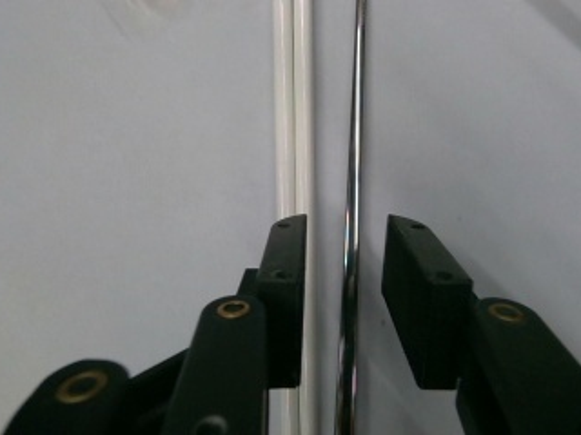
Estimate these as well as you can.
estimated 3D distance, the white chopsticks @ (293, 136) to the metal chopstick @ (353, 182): 27 mm
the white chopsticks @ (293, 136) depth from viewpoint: 136 mm
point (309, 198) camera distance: 130 mm
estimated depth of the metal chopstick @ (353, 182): 128 mm
